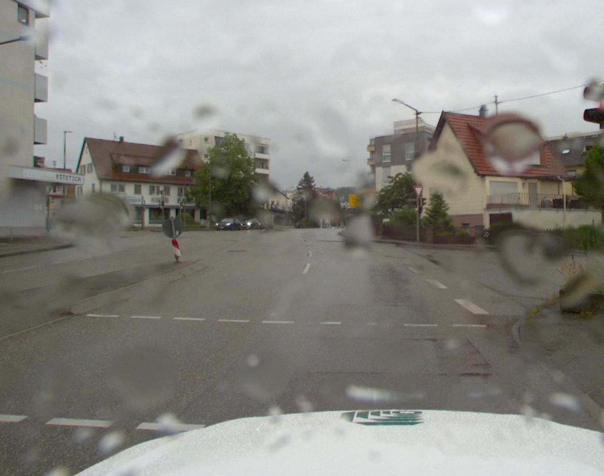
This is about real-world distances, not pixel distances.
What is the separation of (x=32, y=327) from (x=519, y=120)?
37.1m

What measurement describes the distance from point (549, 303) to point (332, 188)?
54.9 m

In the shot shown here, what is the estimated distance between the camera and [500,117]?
36030 mm

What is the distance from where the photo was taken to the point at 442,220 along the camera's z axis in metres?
31.0

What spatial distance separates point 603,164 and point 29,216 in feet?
133

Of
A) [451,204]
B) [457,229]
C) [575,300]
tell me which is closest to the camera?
[575,300]

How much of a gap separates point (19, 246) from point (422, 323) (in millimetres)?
23183

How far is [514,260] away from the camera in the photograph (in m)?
16.9

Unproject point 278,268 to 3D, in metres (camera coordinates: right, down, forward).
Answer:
(-0.60, 0.89, 15.35)

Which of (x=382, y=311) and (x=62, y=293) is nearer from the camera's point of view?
(x=382, y=311)

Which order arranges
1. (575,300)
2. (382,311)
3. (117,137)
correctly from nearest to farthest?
(575,300), (382,311), (117,137)

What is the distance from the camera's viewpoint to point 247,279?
1280 cm

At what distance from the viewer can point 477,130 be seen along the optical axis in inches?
1313

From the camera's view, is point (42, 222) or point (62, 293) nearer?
point (62, 293)

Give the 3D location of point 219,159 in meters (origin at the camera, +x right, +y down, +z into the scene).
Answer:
(-11.24, -11.28, 74.89)

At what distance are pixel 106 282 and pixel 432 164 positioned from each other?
29.9m

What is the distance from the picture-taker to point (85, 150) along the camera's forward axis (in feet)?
256

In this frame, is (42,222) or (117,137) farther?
(117,137)

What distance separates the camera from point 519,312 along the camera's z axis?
25.7ft

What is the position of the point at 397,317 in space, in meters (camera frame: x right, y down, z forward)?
(1.54, 1.22, 7.77)

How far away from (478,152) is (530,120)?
8359 millimetres

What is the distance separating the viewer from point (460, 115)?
34.9 meters

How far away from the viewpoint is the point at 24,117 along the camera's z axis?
1326 inches
